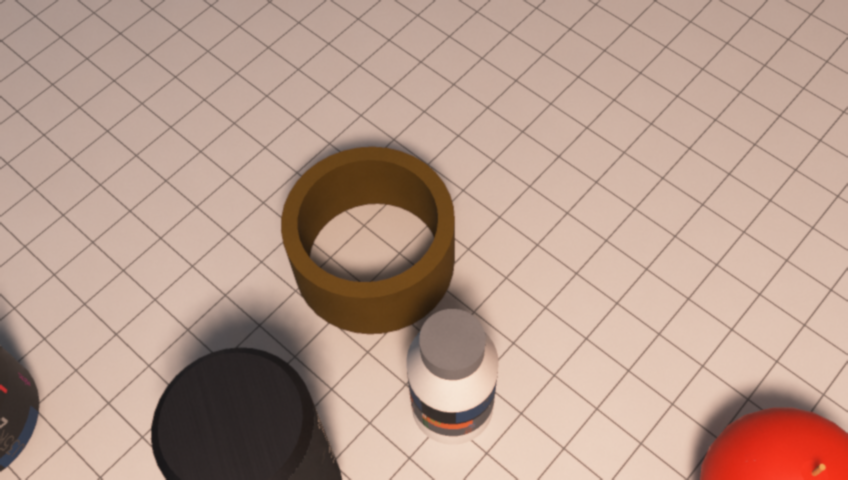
What depth does the camera see the bottle at 452,377 at? Reply in plain English. Answer: The camera sees the bottle at 452,377 at a depth of 0.421 m.
Guess how far the surface at 413,369 is from the lens. Reply in plain English. Answer: Measured from the camera, the surface at 413,369 is 0.438 m away.
What is the depth value of the surface at 318,44? Reply in plain English. Answer: The estimated depth of the surface at 318,44 from the camera is 0.623 m.
The surface at 824,39 — depth? Reply in plain English. Answer: The camera depth at the surface at 824,39 is 0.613 m.
How much distance separates the camera from the surface at 15,385? Reply in plain English. Answer: The distance between the lens and the surface at 15,385 is 0.473 m.
Compute the depth of the surface at 284,263 in camera coordinates. Reply in plain English. Answer: Measured from the camera, the surface at 284,263 is 0.544 m away.
For this image, determine the depth of the surface at 67,456. Reply in plain English. Answer: The distance from the camera to the surface at 67,456 comes out to 0.492 m.
